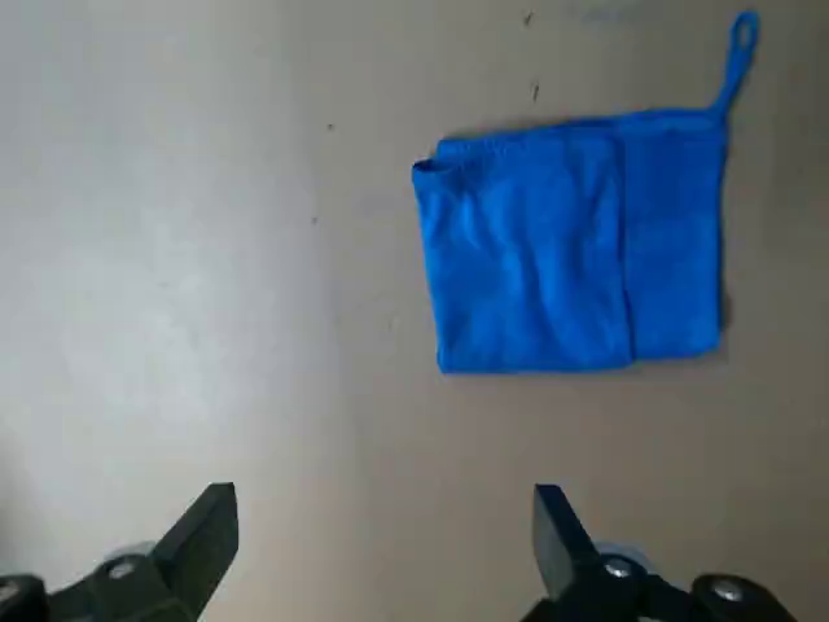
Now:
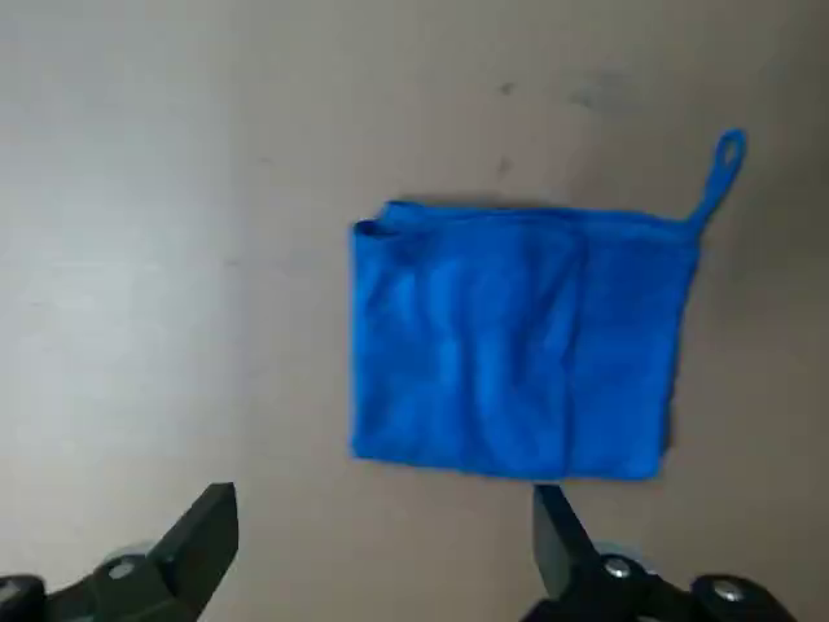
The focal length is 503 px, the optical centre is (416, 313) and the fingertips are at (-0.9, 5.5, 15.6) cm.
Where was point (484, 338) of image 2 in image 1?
[542, 248]
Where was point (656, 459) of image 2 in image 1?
[714, 332]
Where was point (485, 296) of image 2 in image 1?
[536, 209]
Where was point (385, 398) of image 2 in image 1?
[463, 317]
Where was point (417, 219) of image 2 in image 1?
[466, 151]
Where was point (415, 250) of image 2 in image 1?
[468, 178]
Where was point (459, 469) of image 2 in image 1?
[537, 370]
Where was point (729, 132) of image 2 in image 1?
[741, 15]
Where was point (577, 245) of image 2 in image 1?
[612, 149]
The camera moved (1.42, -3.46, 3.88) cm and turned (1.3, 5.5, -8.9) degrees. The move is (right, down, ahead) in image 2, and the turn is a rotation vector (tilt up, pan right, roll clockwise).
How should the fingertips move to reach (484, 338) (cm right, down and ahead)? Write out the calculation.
Match in image 1: (542, 248)
Lens distortion: small
With the camera's turn undone = (542, 248) rotated by (-1.3, -5.5, 8.9) degrees = (499, 277)
Disparity in y = 277 − 338 = -61 px
Pixels from centre = 277 − 313 = -36 px
Depth = (focal length × move down − pixels from centre × move ahead) ÷ disparity = (503 × (-3.46) − (-36) × 3.88) ÷ (-61) = (-1740.38 − (-139.68)) ÷ (-61) = -1600.7 ÷ (-61) = 26.2 cm
Right of the camera = (x − centre x) × depth ÷ focal length = (484 − 416) × 26.2 ÷ 503 = 3.5 cm
Down from the camera = (y − centre y) × depth ÷ focal length = (338 − 313) × 26.2 ÷ 503 = 1.3 cm
Offset = (right, down, depth) − fingertips = (3.5, 1.3, 26.2) − (-0.9, 5.5, 15.6) = (4.4, -4.2, 10.6) cm
Is that point where the fingertips would close? no
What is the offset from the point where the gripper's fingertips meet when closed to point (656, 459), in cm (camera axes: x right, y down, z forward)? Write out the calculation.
Match in image 1: (714, 332)
Lens distortion: small
With the camera's turn undone = (714, 332) rotated by (-1.3, -5.5, 8.9) degrees = (646, 382)
Disparity in y = 382 − 459 = -77 px
Pixels from centre = 382 − 313 = 69 px
Depth = (focal length × move down − pixels from centre × move ahead) ÷ disparity = (503 × (-3.46) − 69 × 3.88) ÷ (-77) = (-1740.38 − 267.72) ÷ (-77) = -2008.1 ÷ (-77) = 26.1 cm
Right of the camera ≈ 12.6 cm
Down from the camera ≈ 7.7 cm
Offset = (right, down, depth) − fingertips = (12.6, 7.7, 26.1) − (-0.9, 5.5, 15.6) = (13.5, 2.2, 10.5) cm
Is that point where the fingertips would close? no
